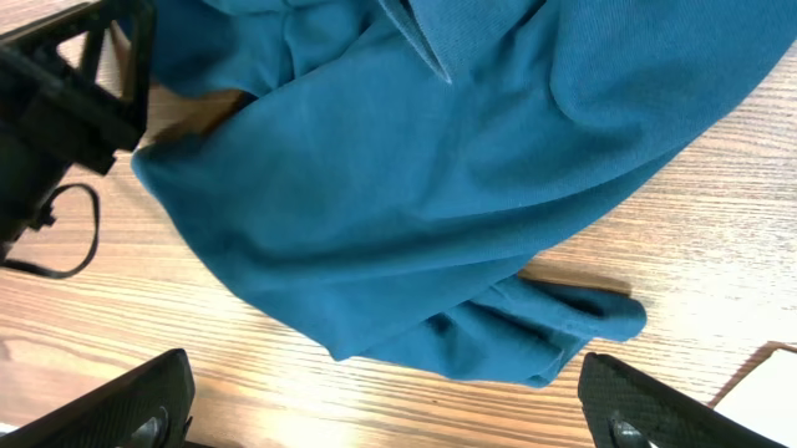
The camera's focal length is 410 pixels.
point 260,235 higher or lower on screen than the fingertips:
Higher.
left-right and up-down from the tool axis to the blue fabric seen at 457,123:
Right 35 millimeters, up 28 millimeters.
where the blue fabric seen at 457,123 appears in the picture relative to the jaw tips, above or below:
Above.
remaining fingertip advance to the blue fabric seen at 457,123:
159 millimeters.
